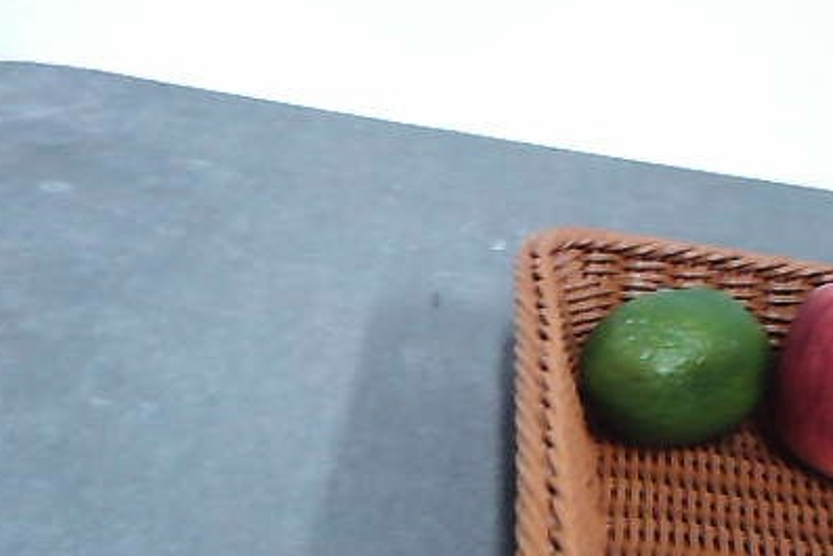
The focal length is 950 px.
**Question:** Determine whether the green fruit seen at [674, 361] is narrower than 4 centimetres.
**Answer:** Nope.

